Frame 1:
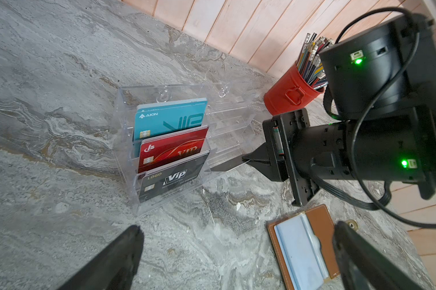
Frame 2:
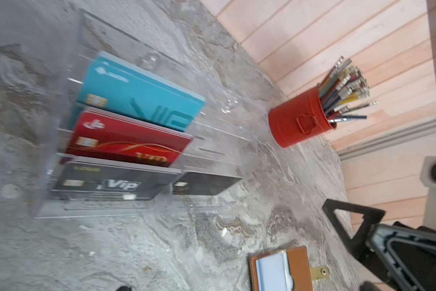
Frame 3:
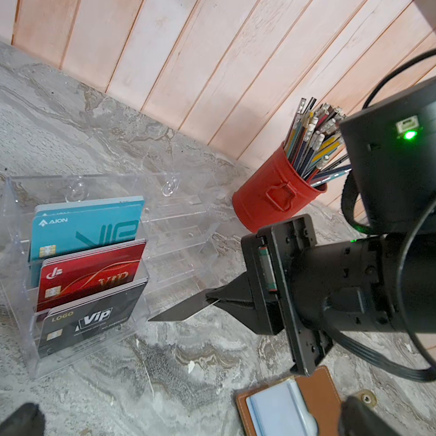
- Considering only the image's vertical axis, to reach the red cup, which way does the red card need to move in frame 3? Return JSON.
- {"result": "up"}
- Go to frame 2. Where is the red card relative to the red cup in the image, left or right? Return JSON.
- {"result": "left"}
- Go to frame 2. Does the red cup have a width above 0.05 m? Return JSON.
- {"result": true}
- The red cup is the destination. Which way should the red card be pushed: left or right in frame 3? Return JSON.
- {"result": "right"}
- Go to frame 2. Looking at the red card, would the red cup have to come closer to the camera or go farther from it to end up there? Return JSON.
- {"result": "closer"}
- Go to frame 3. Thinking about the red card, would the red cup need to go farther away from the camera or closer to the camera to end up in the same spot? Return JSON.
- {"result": "closer"}
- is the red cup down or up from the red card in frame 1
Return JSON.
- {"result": "up"}
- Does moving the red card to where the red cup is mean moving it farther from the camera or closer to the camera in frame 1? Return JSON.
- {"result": "farther"}
